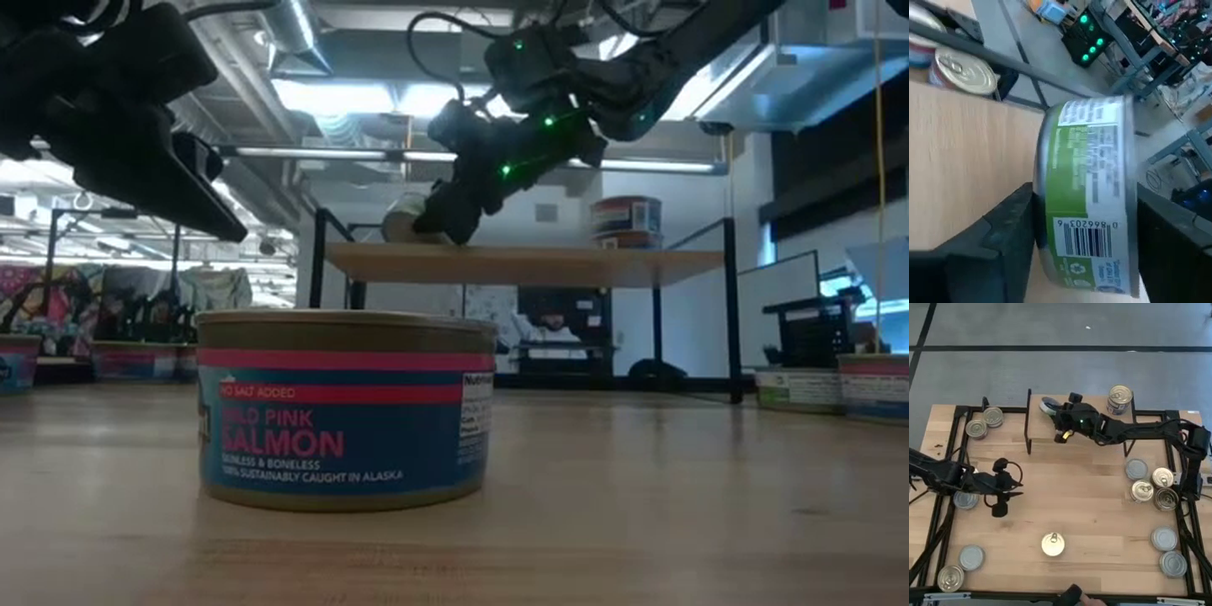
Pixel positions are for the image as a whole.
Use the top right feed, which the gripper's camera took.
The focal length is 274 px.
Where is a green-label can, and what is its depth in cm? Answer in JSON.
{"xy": [1087, 198], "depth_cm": 8.6}
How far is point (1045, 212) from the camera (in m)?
0.091
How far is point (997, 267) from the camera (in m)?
0.063
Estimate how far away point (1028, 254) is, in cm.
9.4
